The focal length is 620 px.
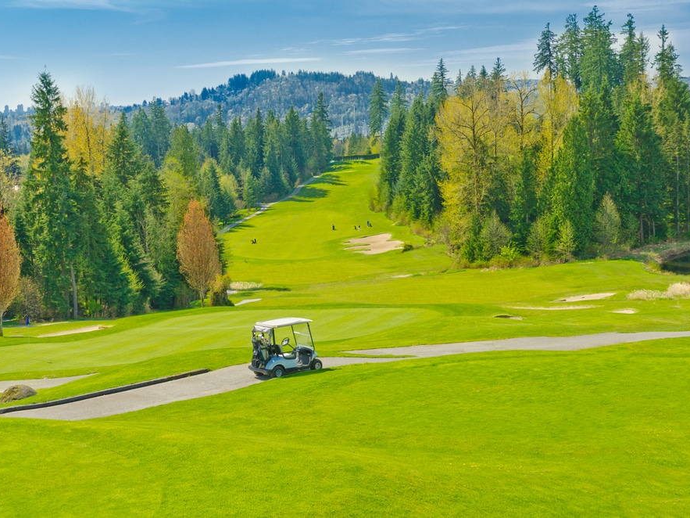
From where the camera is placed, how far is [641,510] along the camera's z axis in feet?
39.8

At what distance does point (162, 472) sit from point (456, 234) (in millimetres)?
66784

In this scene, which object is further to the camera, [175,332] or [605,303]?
[605,303]

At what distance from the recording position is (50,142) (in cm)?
5422

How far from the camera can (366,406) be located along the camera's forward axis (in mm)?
19829

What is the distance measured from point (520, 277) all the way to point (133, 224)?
3920 centimetres

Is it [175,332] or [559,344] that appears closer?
[559,344]

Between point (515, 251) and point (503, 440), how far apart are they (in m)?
55.5

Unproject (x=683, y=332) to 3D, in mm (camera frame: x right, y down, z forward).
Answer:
(17091, 3694, 31623)

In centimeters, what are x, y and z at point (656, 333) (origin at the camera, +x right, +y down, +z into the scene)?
(1559, 373, 3128)

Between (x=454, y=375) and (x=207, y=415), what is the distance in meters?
8.94

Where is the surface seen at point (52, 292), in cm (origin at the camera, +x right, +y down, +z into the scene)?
(-2650, 301, 5561)

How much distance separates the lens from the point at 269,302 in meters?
52.3

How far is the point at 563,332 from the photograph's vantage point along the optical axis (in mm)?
32164

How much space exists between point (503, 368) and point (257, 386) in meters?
9.21

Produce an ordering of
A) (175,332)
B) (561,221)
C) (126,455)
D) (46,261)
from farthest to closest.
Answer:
(561,221) → (46,261) → (175,332) → (126,455)

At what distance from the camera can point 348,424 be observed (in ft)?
59.7

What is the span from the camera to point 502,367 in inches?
920

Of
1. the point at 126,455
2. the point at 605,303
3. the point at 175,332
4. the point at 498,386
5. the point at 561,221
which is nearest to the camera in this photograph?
the point at 126,455

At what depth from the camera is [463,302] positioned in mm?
51610

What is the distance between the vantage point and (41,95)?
2257 inches

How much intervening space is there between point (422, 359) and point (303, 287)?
42037 millimetres
